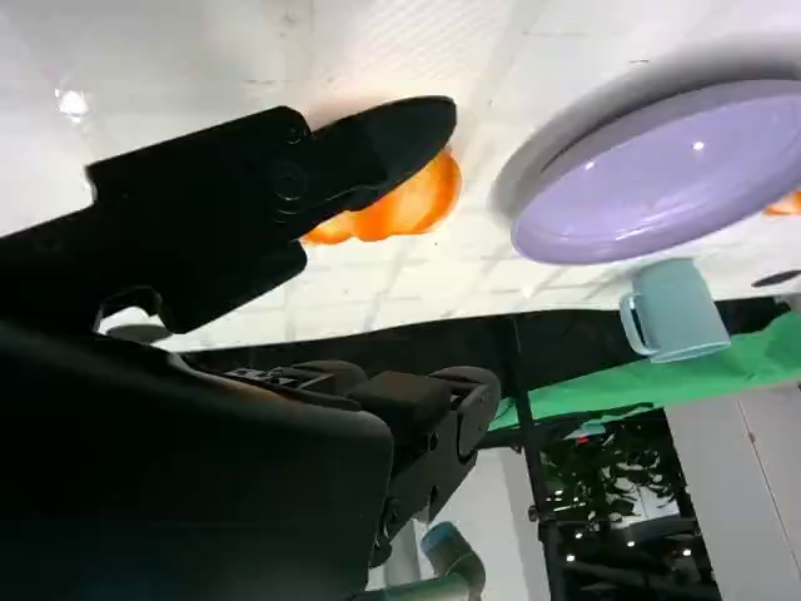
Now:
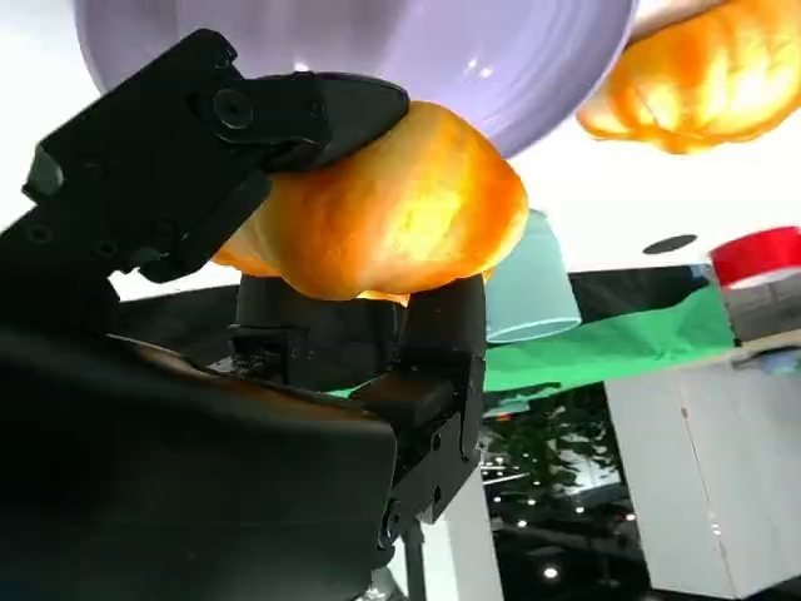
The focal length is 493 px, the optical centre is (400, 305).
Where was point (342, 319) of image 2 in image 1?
[470, 348]
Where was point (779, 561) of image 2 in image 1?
out of view
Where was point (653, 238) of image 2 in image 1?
[763, 274]
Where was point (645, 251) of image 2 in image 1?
[754, 284]
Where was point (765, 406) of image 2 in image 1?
out of view
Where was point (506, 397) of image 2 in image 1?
[594, 418]
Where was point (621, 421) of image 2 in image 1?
[684, 446]
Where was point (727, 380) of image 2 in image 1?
[794, 401]
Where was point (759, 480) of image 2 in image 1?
out of view
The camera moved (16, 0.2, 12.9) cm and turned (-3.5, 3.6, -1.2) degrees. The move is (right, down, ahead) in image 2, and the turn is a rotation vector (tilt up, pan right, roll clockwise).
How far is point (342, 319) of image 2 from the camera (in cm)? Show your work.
Match in image 1: (470, 348)
Lens distortion: small
With the camera's turn undone = (470, 348) rotated by (3.5, -3.6, 1.2) degrees = (438, 319)
Parallax in x = 438 - 342 = 96 px
Pixels from centre = 438 - 400 = 38 px
Depth = (focal length * move right - pixels from centre * move ahead) / parallax = (493 * 16 - 38 * 12.9) / 96 = (7888 - 490.2) / 96 = 7397.8 / 96 = 77.1 cm
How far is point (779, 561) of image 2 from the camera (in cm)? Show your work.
Match in image 1: out of view, so can't triangulate
Depth by eye ≈ 223.4 cm
